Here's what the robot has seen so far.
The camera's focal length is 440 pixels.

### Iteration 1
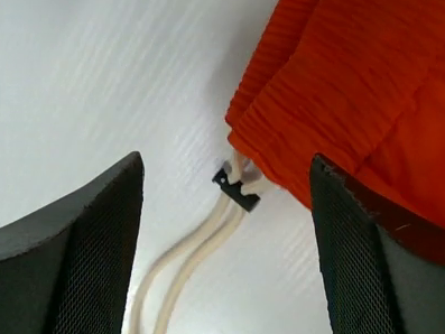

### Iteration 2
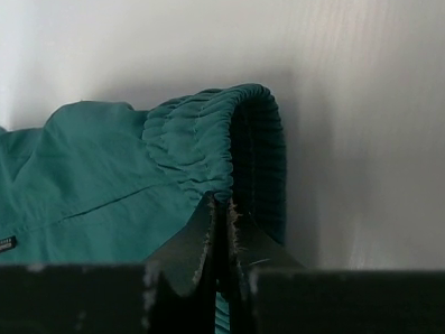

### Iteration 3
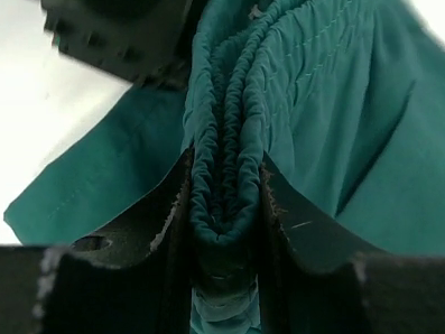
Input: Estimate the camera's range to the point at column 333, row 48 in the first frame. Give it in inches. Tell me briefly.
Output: Somewhere near 6.7 inches.
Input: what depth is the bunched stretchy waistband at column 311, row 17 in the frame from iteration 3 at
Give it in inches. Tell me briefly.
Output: Looks like 7.7 inches.
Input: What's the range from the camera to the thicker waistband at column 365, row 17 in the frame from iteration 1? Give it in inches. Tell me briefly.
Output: 6.4 inches, roughly.
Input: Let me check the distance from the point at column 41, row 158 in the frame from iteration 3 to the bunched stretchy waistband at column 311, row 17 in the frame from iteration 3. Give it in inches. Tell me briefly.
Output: roughly 7.1 inches
